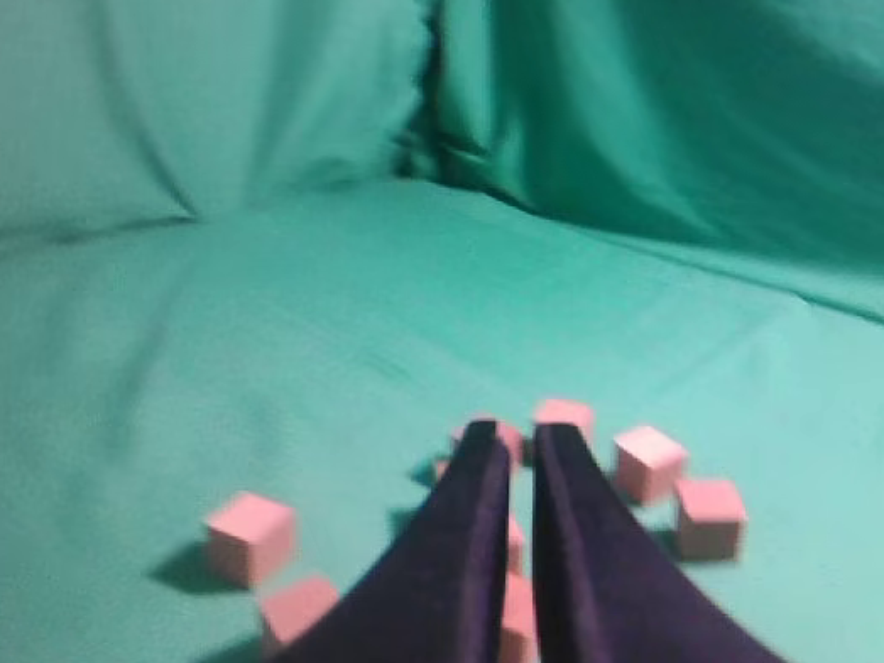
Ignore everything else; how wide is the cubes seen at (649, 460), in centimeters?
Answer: 3.9 centimeters wide.
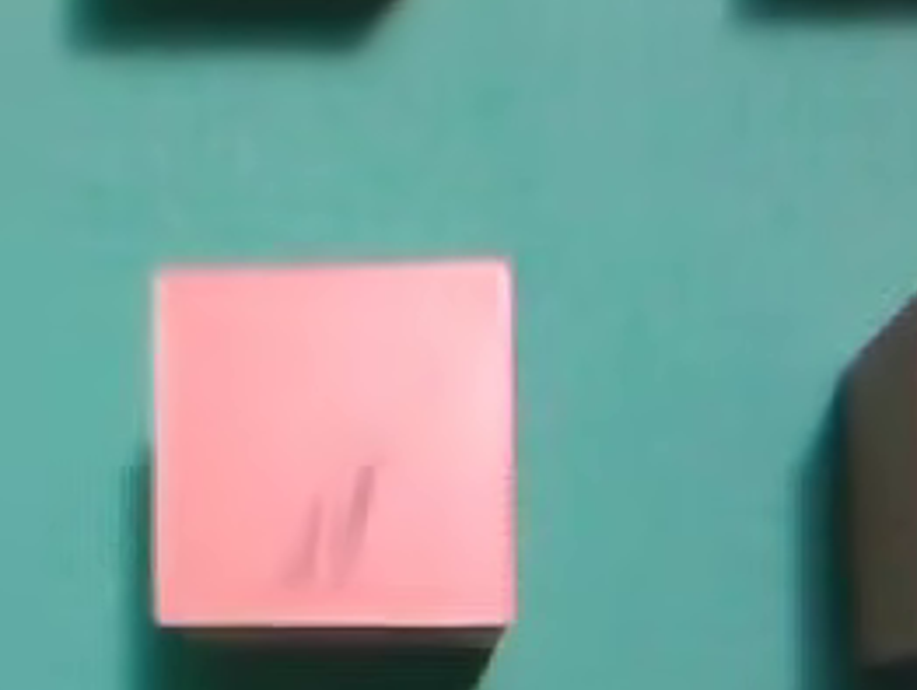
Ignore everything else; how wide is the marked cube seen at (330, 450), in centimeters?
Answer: 3.1 centimeters wide.
